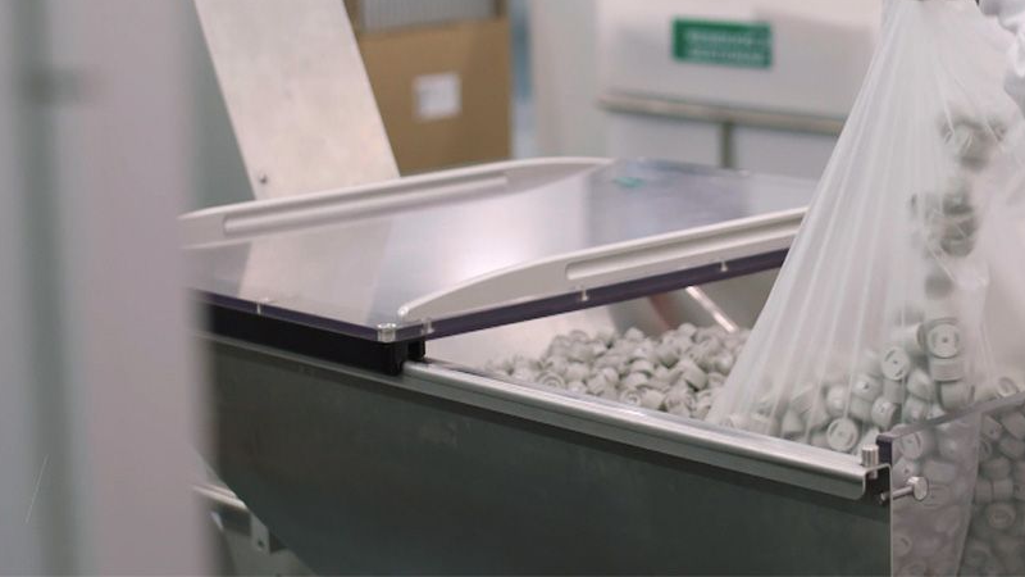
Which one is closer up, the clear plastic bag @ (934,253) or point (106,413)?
point (106,413)
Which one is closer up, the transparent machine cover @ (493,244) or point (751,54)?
transparent machine cover @ (493,244)
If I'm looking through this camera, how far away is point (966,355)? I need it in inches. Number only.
129.1
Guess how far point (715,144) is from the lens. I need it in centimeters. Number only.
570.1
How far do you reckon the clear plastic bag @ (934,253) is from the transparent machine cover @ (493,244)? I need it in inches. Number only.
33.0
